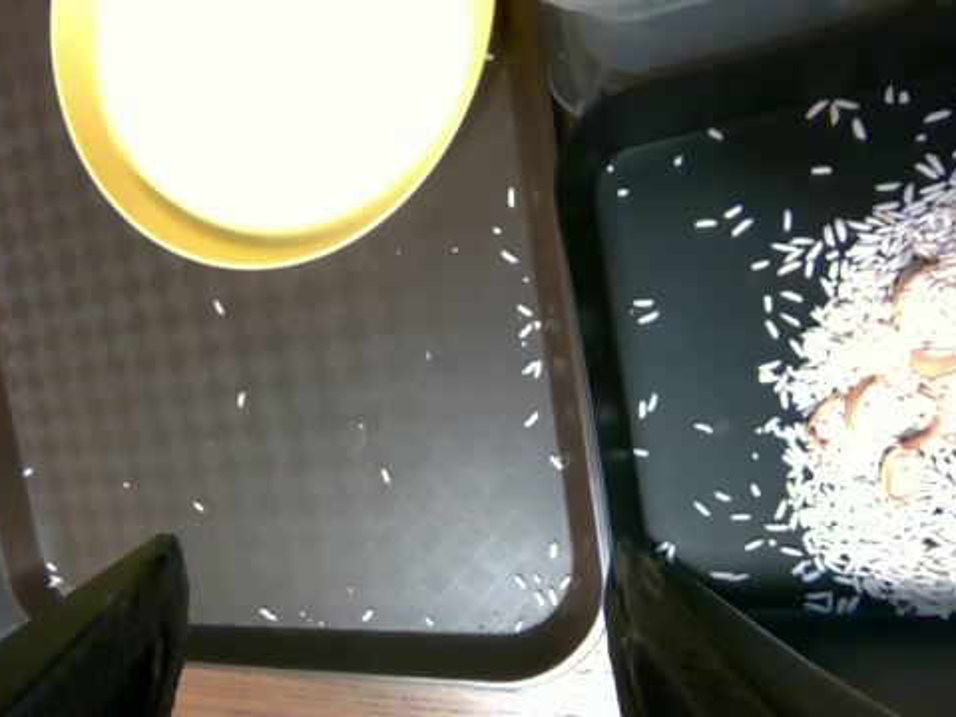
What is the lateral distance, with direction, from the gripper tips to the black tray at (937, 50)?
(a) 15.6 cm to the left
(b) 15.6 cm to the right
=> b
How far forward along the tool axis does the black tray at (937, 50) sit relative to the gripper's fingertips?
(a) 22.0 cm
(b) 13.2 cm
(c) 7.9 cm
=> b
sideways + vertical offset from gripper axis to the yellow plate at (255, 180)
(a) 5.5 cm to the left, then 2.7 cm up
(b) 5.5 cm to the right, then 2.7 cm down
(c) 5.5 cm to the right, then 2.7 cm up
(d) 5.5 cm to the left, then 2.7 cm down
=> a
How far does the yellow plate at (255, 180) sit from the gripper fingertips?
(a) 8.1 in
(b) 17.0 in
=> a
